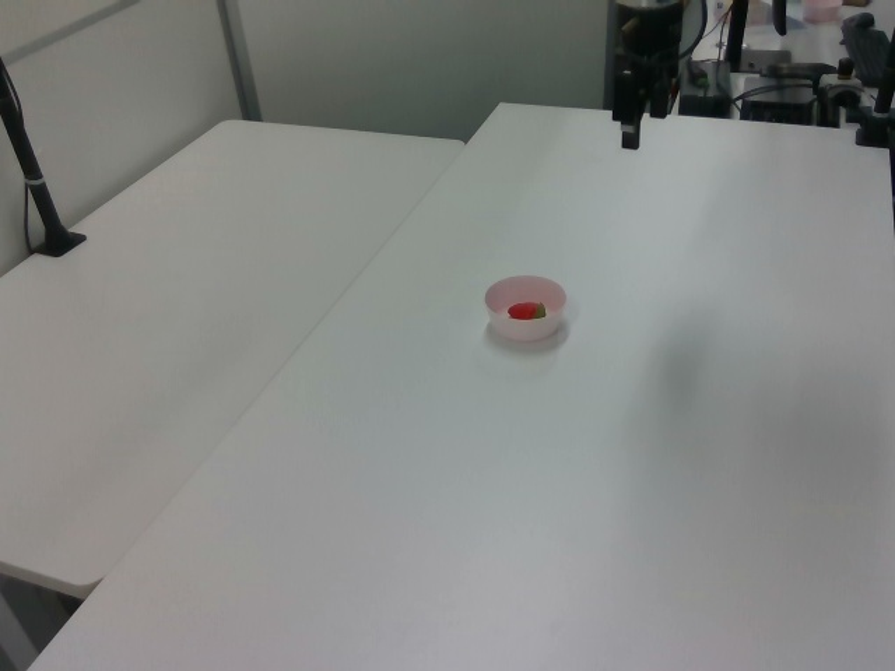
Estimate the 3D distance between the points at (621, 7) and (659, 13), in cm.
4.9
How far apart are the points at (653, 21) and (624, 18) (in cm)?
3.6
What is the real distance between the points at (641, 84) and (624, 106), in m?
0.032
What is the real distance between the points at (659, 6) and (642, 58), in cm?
5.9
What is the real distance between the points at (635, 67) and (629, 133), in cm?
7.7
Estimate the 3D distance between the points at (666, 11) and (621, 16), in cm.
5.0
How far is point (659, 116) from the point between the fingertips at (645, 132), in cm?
4.4
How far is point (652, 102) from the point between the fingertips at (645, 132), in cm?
4.9
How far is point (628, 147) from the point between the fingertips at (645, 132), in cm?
4.9
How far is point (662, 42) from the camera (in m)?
0.979
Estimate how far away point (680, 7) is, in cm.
97.1
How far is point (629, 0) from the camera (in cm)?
95.5
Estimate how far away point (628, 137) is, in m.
1.040
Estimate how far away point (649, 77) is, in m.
1.014
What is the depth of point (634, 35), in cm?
98.2
